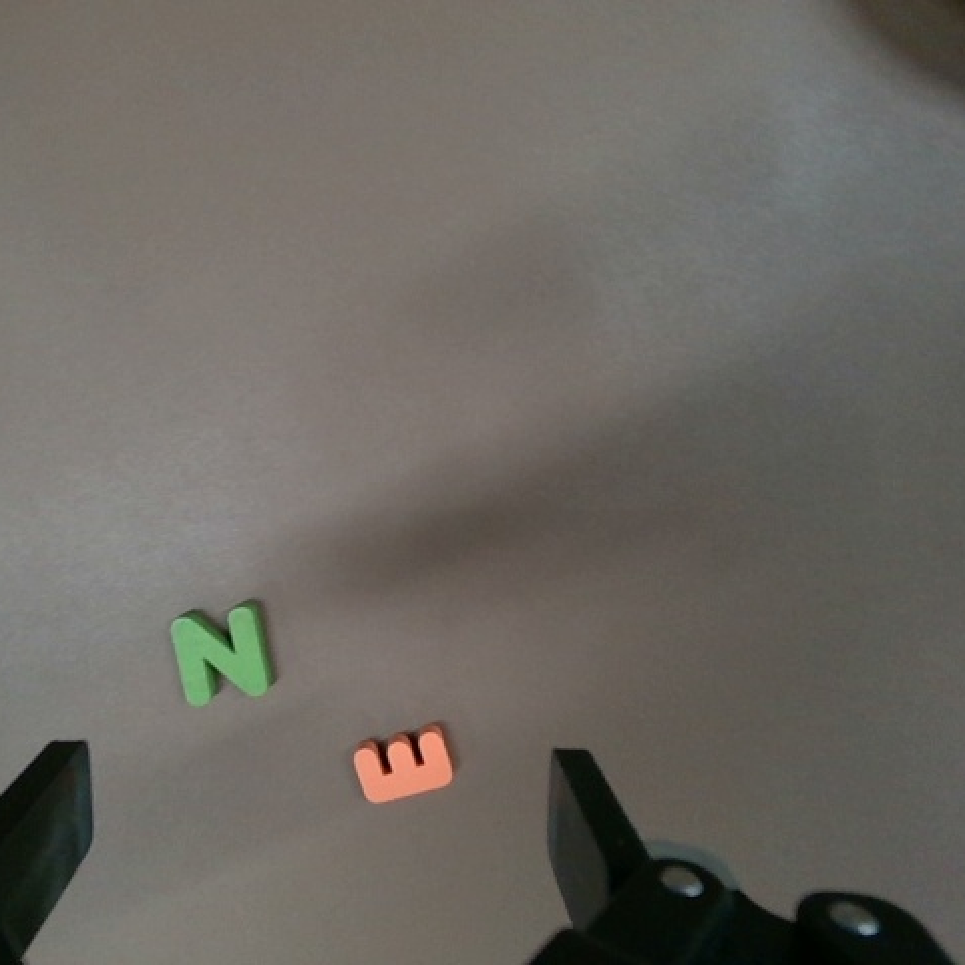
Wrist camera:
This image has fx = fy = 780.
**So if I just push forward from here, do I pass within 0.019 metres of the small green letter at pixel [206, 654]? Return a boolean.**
False

